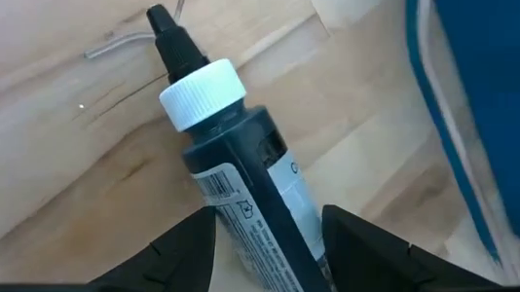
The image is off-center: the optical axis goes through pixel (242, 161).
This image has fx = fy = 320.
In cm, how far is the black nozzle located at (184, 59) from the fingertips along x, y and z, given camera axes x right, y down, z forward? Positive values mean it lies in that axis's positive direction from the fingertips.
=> (-2.9, -5.2, -0.8)
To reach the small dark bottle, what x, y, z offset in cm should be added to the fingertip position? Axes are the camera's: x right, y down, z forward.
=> (-1.1, -2.0, -1.5)
